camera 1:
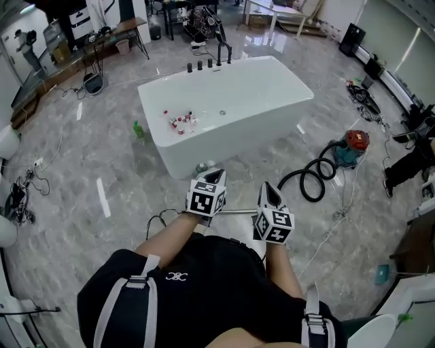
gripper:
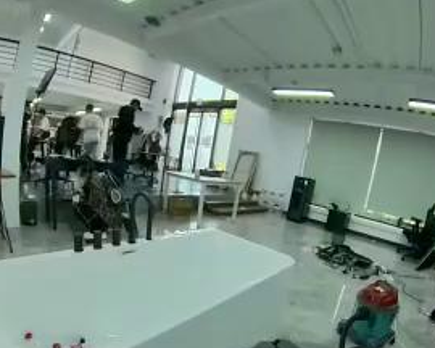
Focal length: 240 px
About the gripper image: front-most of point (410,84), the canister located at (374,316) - the canister located at (374,316)
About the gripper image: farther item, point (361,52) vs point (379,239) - point (379,239)
